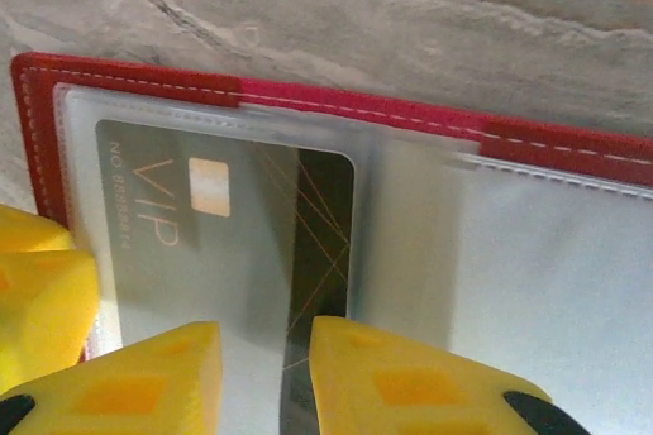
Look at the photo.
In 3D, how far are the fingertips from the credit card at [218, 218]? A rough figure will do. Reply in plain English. The straight-line distance between the gripper tips and the credit card at [218, 218] is 1 in.
